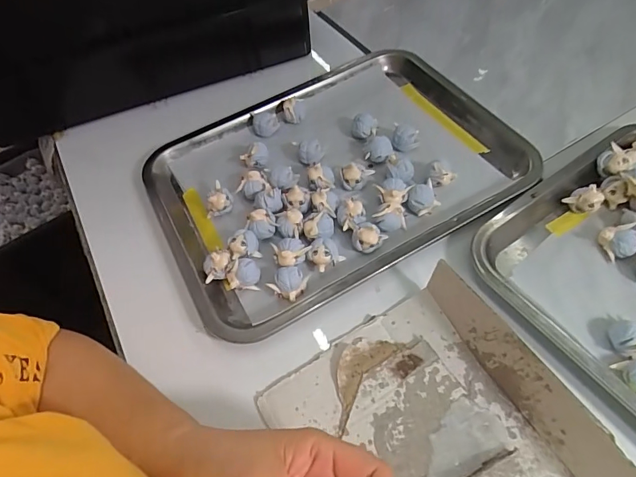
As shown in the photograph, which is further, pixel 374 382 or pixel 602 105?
pixel 602 105

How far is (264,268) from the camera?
39.0 cm

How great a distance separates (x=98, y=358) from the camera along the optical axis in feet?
1.08

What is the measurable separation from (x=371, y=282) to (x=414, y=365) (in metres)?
0.07

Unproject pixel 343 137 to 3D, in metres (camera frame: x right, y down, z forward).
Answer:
(0.029, -0.115, 0.480)

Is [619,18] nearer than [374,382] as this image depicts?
No

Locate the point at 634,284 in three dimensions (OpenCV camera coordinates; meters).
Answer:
(0.260, 0.038, 0.349)

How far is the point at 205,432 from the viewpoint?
0.810 feet

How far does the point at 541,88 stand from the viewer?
501mm

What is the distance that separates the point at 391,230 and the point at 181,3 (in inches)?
15.28

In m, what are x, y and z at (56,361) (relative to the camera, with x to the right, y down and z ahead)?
(-0.196, 0.092, 0.317)

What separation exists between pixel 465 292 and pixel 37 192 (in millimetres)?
943

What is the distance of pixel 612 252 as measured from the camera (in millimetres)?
358

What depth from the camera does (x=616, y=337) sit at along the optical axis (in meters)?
0.31

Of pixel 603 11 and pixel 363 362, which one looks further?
pixel 603 11

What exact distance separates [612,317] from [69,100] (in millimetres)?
591

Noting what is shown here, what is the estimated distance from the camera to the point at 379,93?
0.52 metres

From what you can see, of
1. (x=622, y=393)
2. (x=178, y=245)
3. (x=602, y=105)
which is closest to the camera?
(x=622, y=393)

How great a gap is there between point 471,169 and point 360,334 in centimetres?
21.4

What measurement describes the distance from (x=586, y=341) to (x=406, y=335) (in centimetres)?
13.8

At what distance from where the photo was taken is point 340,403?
0.32 meters

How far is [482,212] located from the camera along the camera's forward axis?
383mm

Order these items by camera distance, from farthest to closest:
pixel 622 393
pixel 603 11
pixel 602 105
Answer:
pixel 603 11 > pixel 602 105 > pixel 622 393
